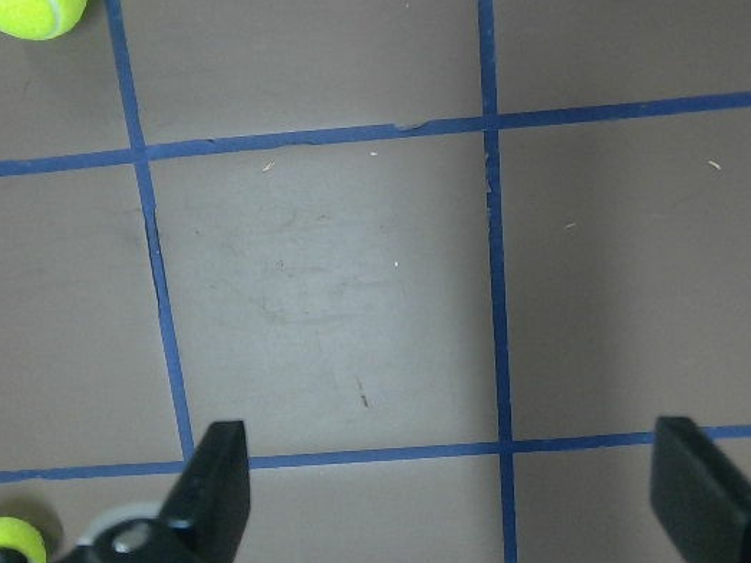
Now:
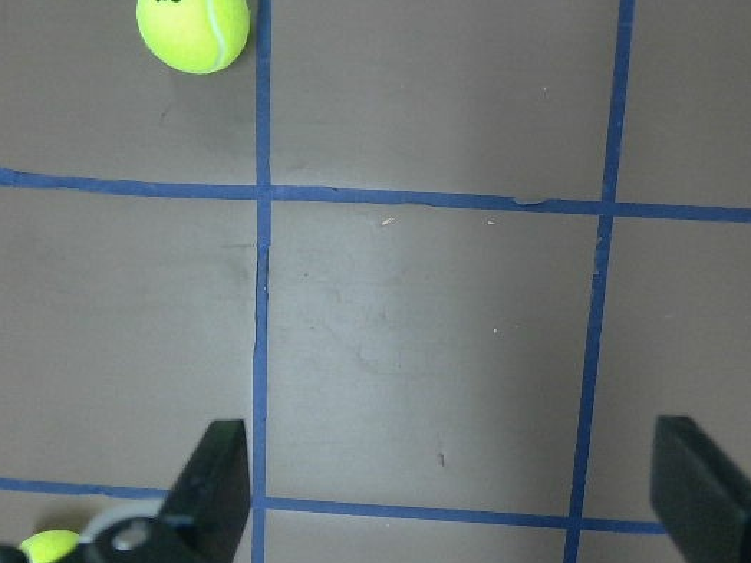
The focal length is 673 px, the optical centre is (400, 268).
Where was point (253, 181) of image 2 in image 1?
[127, 144]
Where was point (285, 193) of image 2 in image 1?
[161, 151]
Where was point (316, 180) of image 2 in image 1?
[190, 134]
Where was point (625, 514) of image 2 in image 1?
[556, 432]
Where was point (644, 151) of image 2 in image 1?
[518, 57]
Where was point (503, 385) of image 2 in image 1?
[413, 318]
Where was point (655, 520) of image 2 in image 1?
[587, 434]
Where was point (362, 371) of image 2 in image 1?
[270, 322]
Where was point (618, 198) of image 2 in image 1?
[500, 110]
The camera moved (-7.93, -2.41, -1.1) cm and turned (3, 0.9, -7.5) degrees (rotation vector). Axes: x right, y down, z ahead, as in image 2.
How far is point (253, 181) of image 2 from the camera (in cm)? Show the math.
Match in image 1: (127, 144)
Lens distortion: small
Without the rotation = (127, 144) rotated by (-3, -0.9, 7.5) degrees = (134, 144)
Disparity in x = 134 - 253 = -119 px
Pixels from centre = 134 - 400 = -266 px
Depth = (focal length · move right - pixels from centre · move ahead) / disparity = (673 · (-7.93) - (-266) · (-1.1)) / (-119) = (-5336.89 - 292.6) / (-119) = -5629.49 / (-119) = 47.3 cm
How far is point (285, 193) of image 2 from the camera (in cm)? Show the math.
Match in image 1: (161, 151)
Lens distortion: small
Without the rotation = (161, 151) rotated by (-3, -0.9, 7.5) degrees = (166, 156)
Disparity in x = 166 - 285 = -119 px
Pixels from centre = 166 - 400 = -234 px
Depth = (focal length · move right - pixels from centre · move ahead) / disparity = (673 · (-7.93) - (-234) · (-1.1)) / (-119) = (-5336.89 - 257.4) / (-119) = -5594.29 / (-119) = 47.0 cm
